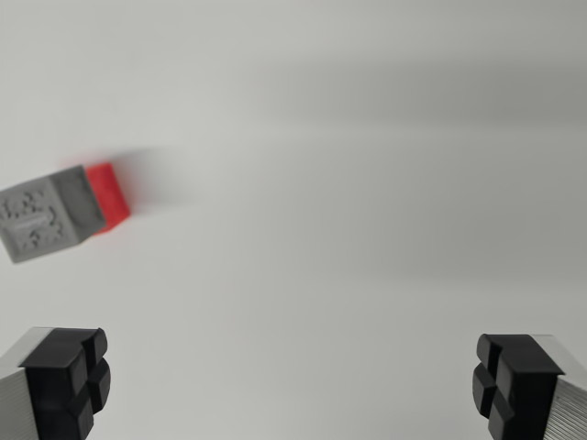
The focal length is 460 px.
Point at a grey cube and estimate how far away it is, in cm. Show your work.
Position in the image: (49, 213)
Edge pixels: (37, 179), (59, 249)
Size in the image = √((59 − 37)² + (249 − 179)²) = 73 px
Physical size ≈ 5.4 cm
Depth = focal length × physical size / size in the image = 460 × 5.4 / 73 = 34.0 cm
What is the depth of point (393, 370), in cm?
48.5
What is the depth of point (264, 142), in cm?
42.7
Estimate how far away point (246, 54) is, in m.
0.409
